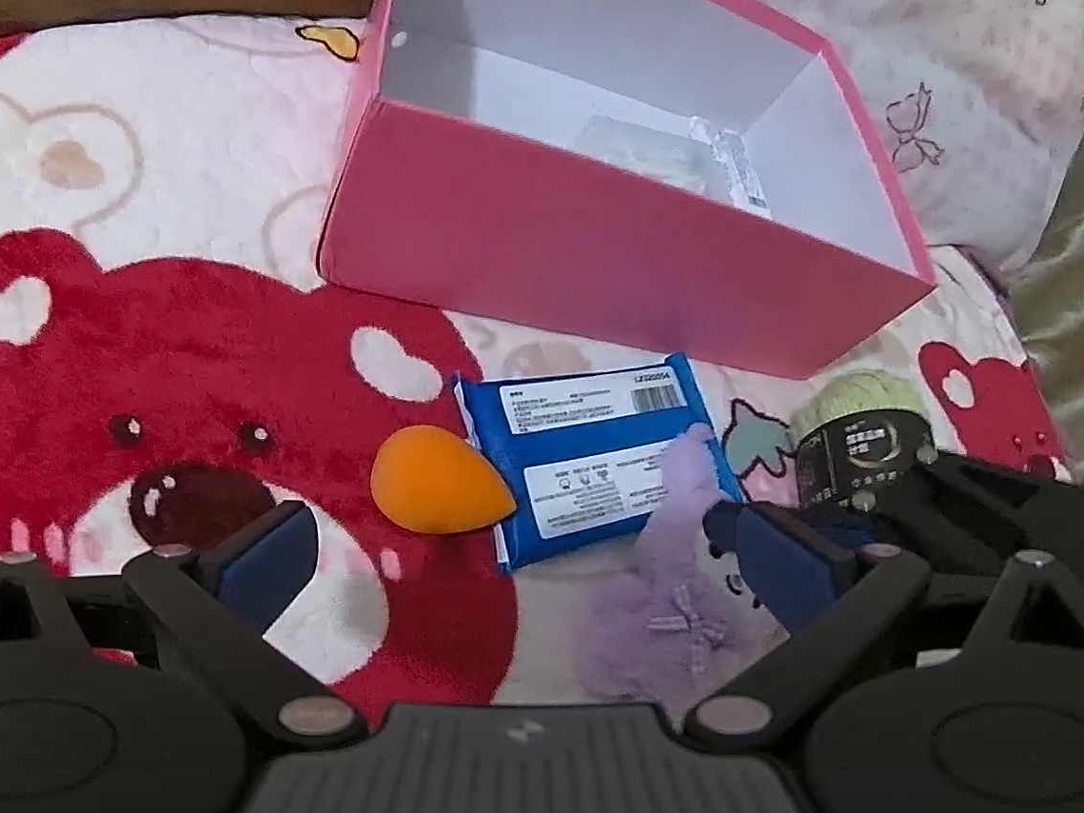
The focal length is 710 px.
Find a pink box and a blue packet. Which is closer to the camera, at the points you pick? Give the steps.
Pink box: pixel (520, 25), depth ≈ 42.3 cm
Blue packet: pixel (578, 446), depth ≈ 30.8 cm
Compare the depths: 30.8 < 42.3
Answer: blue packet
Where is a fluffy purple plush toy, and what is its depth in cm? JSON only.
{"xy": [667, 630], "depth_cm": 26.8}
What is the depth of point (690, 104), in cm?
48.1
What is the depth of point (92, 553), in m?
0.214
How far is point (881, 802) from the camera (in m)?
0.046
